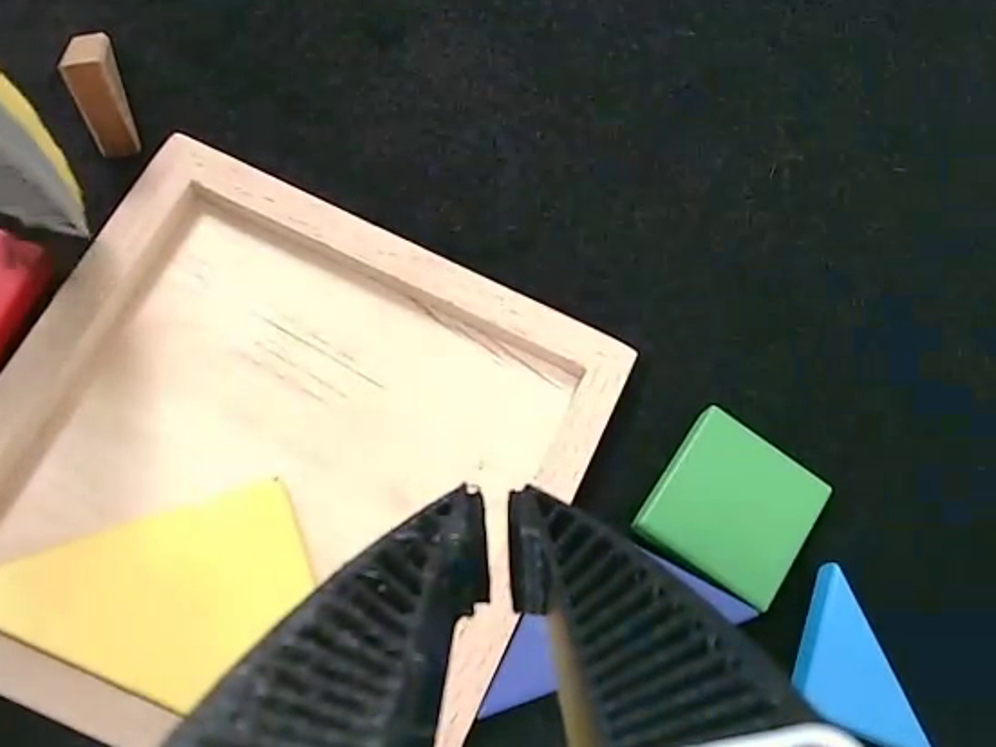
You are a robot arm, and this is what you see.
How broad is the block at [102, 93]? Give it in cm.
approximately 1.1 cm
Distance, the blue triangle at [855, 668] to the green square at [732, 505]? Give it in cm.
approximately 4.5 cm
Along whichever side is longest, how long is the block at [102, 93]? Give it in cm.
approximately 2.9 cm
